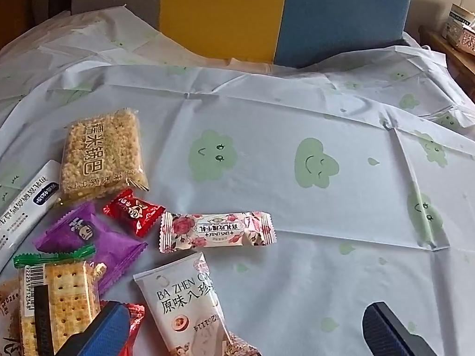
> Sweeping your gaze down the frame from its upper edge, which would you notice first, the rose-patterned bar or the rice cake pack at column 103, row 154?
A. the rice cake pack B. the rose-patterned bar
A
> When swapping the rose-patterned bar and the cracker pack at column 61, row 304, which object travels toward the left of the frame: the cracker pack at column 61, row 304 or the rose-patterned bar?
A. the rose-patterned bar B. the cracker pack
A
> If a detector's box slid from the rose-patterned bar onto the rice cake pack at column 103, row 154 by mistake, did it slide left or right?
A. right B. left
B
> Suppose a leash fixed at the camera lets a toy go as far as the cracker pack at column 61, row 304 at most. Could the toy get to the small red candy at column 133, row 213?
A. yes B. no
B
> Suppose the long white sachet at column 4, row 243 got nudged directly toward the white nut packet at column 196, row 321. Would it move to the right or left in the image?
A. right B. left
A
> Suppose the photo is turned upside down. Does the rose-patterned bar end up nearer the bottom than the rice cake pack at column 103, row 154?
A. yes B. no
B
